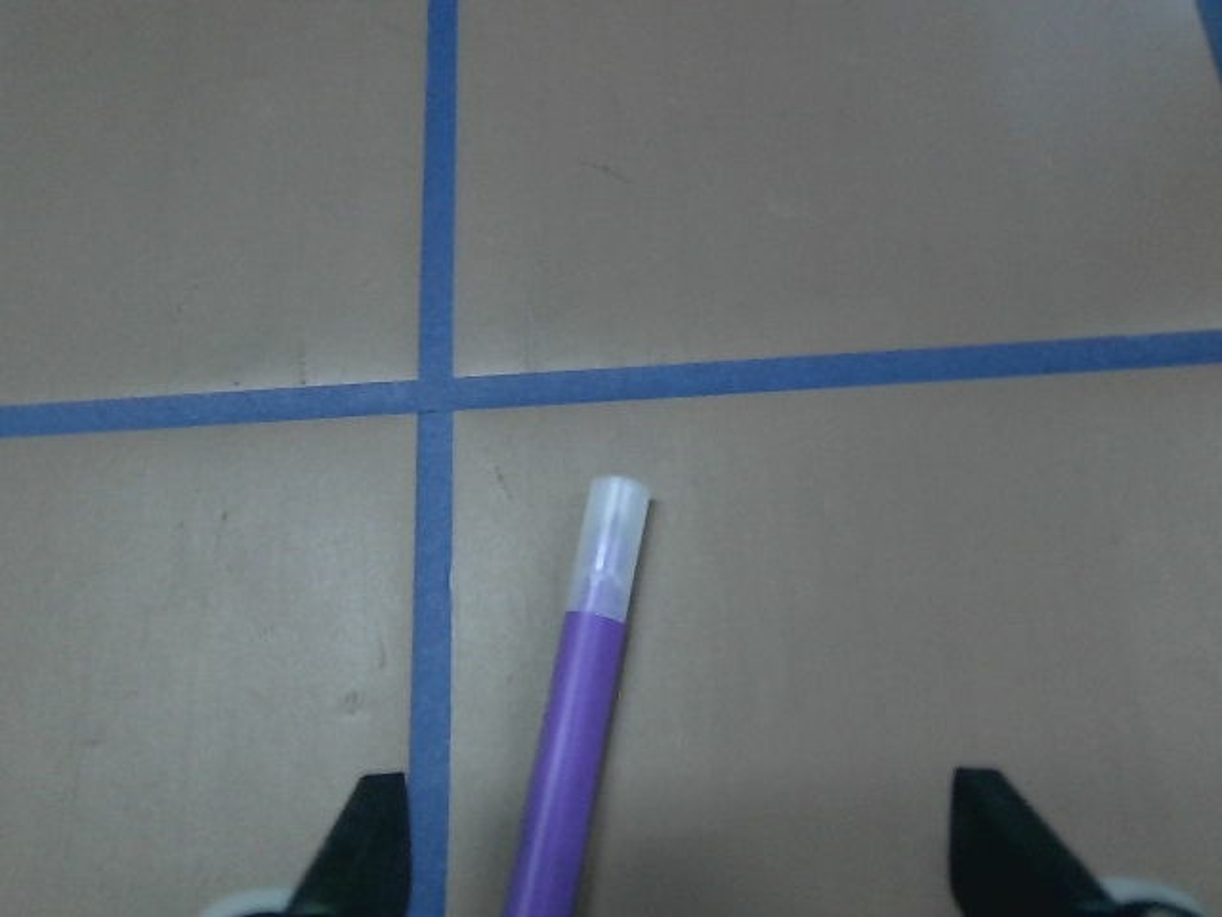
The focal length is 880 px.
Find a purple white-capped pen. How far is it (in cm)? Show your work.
Pixel: (583, 677)
Opposite edges: (549, 693), (611, 706)
Size in the image = sqrt((611 - 549)^2 + (706 - 693)^2) = 63 px
Real size: about 1.4 cm
Distance = focal length * real size / size in the image = 880 * 1.4 / 63 = 19.6 cm
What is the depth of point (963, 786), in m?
0.141
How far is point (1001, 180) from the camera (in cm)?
24.0
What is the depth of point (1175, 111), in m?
0.246
